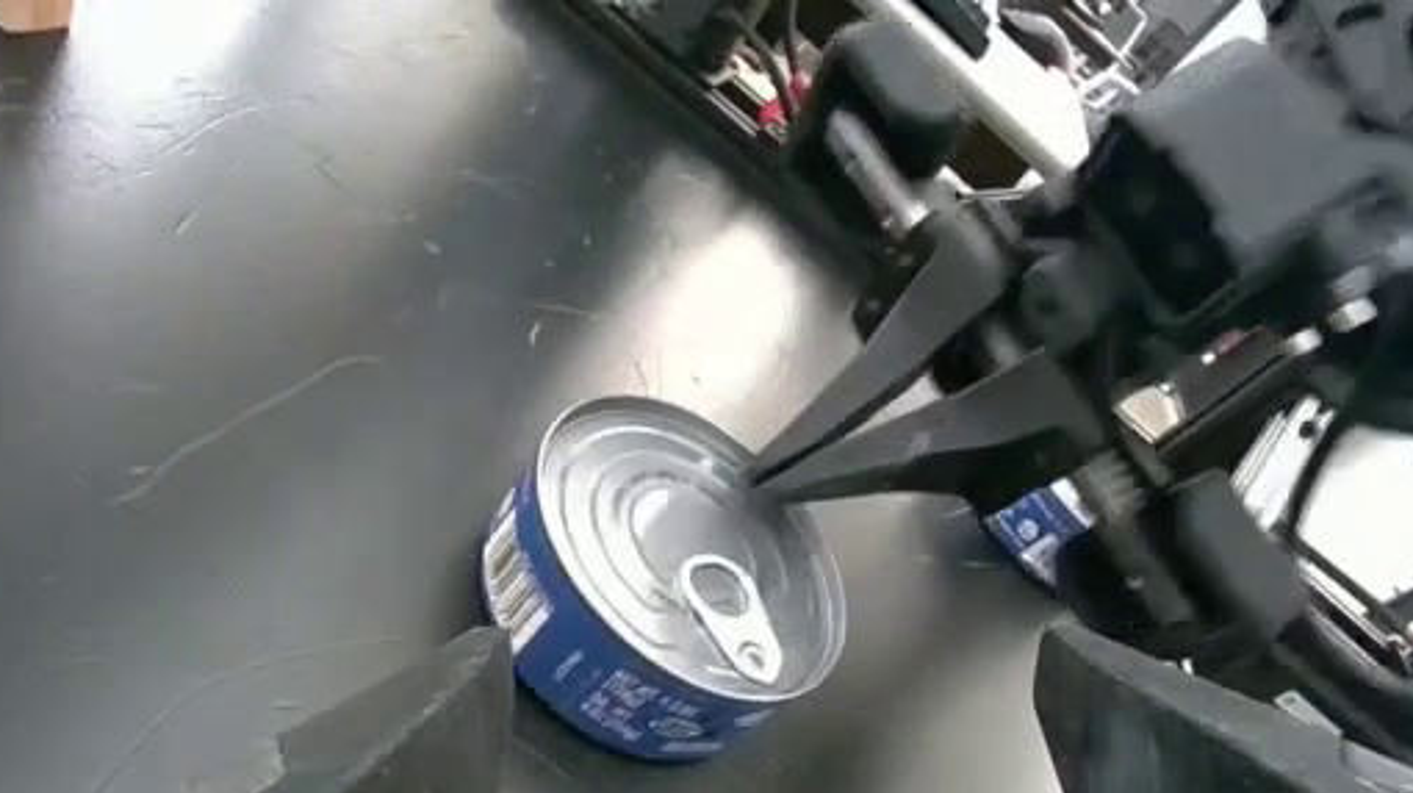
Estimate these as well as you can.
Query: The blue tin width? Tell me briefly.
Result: Looks like 71 mm.
